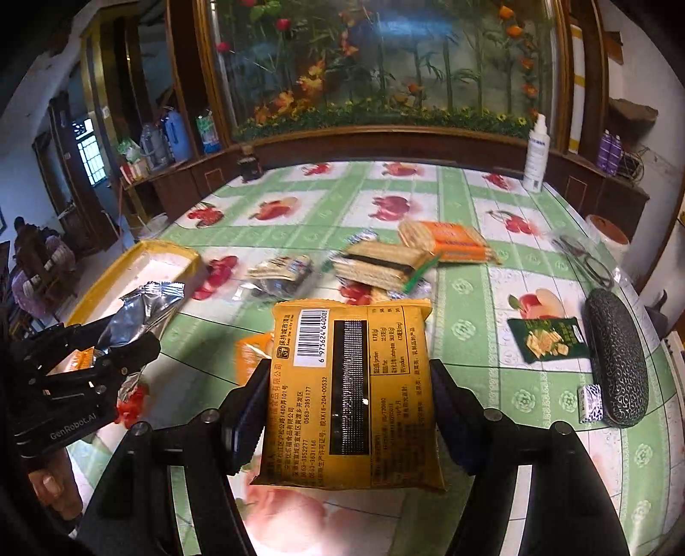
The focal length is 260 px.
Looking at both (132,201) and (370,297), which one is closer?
(370,297)

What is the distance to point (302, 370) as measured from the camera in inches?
4.10

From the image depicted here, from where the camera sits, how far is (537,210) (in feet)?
1.226

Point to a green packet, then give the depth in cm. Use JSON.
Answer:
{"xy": [546, 338], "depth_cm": 18.9}

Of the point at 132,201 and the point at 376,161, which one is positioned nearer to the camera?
the point at 376,161

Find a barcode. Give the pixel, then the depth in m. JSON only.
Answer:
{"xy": [311, 338], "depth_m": 0.113}

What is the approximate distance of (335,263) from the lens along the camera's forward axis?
25.6 cm

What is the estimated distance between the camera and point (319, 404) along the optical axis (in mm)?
96

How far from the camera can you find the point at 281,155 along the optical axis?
3.994 feet

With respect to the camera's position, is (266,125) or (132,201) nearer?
(266,125)

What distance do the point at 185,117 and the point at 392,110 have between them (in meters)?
1.199

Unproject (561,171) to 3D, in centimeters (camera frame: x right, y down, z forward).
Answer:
(103.0, -60.1, 86.5)

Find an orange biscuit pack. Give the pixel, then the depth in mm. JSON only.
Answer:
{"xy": [450, 240], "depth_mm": 267}

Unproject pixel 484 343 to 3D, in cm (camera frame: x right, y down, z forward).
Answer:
(11.9, 4.3, 20.9)

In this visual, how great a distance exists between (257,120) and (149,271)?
4.004 feet

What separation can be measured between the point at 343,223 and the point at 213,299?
210 millimetres

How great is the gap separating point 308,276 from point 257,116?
137.8 cm

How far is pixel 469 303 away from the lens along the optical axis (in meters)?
0.244

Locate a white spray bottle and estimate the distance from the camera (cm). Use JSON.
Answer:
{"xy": [535, 154], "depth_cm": 37.1}

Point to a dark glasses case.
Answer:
(617, 359)

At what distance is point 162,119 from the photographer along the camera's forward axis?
111.2cm

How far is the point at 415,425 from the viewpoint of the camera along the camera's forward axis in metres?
0.089
